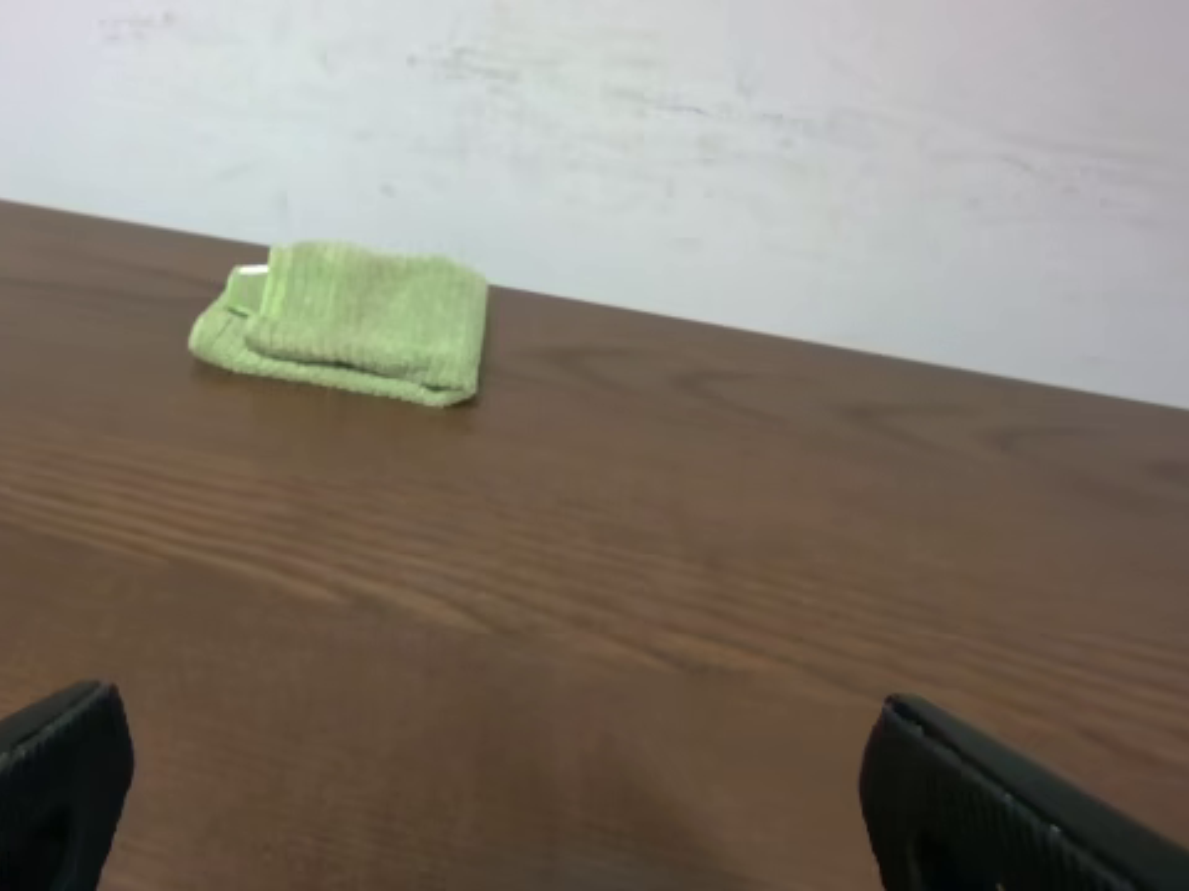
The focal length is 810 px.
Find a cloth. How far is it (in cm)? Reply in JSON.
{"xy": [355, 320], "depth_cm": 48.2}
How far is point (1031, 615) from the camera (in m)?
0.376
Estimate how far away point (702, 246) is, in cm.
62.6
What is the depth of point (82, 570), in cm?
33.2
